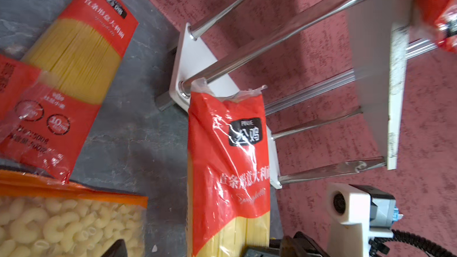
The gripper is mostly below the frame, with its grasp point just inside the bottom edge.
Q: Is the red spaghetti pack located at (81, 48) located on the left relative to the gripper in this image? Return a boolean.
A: true
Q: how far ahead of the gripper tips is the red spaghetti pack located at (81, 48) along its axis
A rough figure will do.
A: about 0.20 metres
